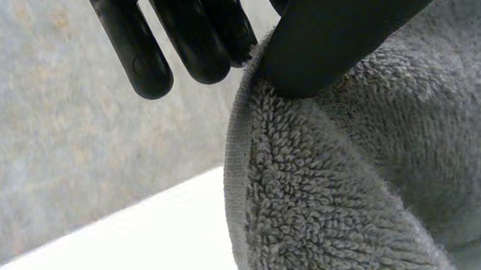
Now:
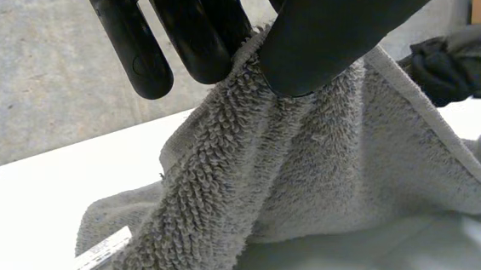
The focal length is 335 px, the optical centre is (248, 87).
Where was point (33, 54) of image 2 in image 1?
[151, 110]
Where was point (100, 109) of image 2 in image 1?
[206, 149]
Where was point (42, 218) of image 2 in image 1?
[190, 252]
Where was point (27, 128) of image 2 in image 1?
[152, 171]
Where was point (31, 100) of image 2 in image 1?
[153, 148]
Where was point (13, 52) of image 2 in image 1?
[136, 110]
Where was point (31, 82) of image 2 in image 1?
[151, 133]
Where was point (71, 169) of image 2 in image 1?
[195, 206]
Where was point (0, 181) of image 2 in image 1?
[141, 219]
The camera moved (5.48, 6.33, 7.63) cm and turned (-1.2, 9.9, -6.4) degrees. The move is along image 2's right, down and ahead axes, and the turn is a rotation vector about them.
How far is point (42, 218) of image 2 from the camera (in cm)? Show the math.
In image 1: (190, 252)
Lens distortion: small
Without the rotation = (190, 252) rotated by (1.2, -9.9, 6.4) degrees = (110, 240)
Shift in x = 110 − 42 = 68 px
Pixels from centre = 110 − 248 = -138 px
Depth = (focal length × move right − pixels from centre × move ahead) / shift = (335 × 5.48 − (-138) × 7.63) / 68 = (1835.8 − (-1052.94)) / 68 = 2888.74 / 68 = 42.5 cm
